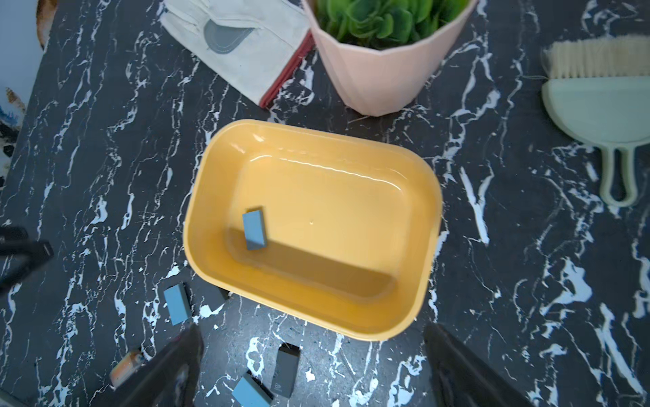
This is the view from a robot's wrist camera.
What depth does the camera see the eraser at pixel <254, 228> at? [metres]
0.282 m.
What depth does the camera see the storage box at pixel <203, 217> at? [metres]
0.264 m.
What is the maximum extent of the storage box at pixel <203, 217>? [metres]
0.245 m.
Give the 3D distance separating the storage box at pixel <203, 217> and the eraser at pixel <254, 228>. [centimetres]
5.8 cm.
